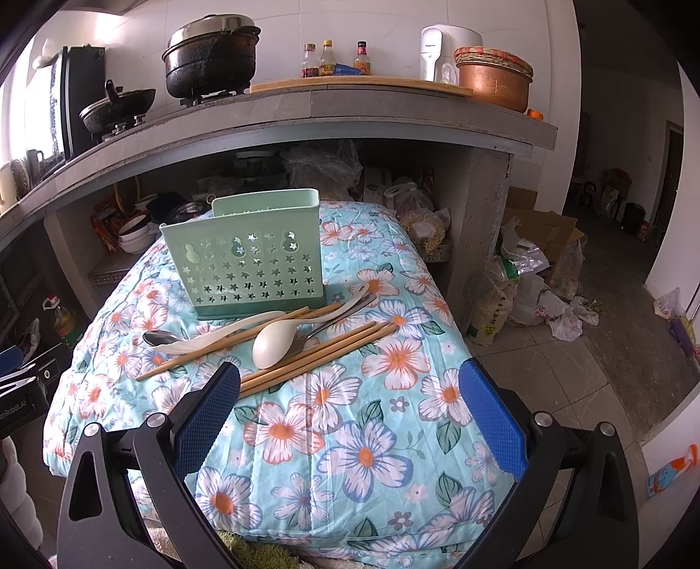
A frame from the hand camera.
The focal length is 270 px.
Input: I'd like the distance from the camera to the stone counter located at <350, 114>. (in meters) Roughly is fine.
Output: 0.43
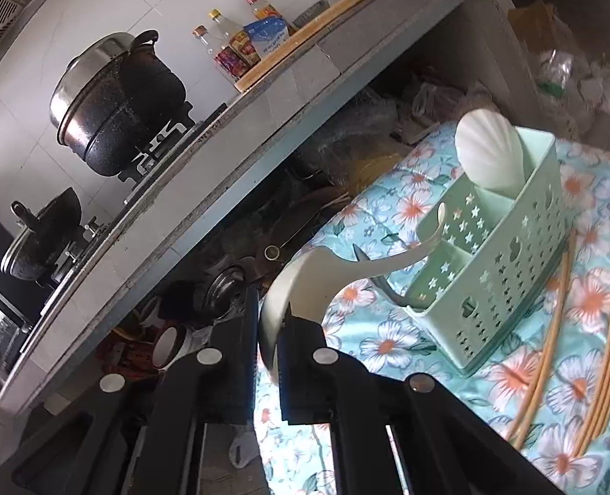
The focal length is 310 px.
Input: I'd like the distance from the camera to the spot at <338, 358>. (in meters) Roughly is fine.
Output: 0.08
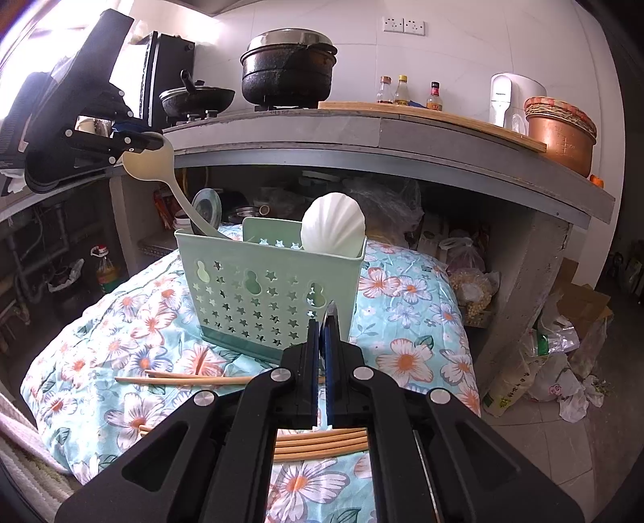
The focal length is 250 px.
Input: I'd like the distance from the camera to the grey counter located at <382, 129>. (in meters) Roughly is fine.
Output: 0.37
